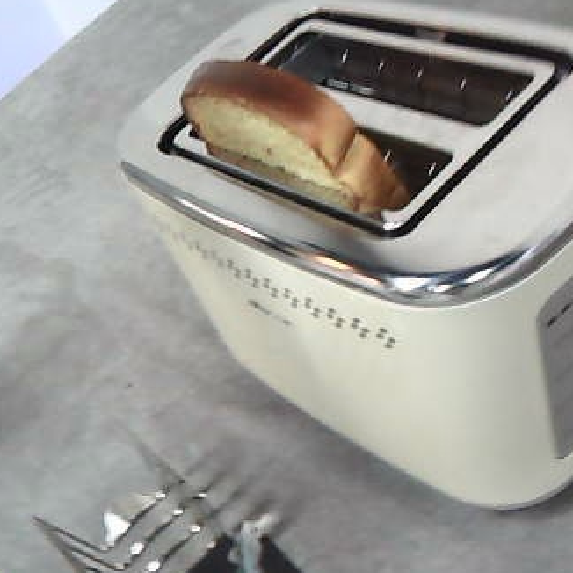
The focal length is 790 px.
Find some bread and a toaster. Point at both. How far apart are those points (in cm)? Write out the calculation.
Bread: at (266, 120), depth ≈ 30.3 cm
Toaster: at (473, 331), depth ≈ 28.8 cm
Gap across the image ≈ 11.1 cm
Depth gap = 30.3 - 28.8 = 1.5 cm
Distance = √(gap across the image² + depth gap²) = √(11.1² + 1.5²) = 11.2 cm
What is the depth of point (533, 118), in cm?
30.5
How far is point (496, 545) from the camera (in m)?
0.401
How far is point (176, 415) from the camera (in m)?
0.530
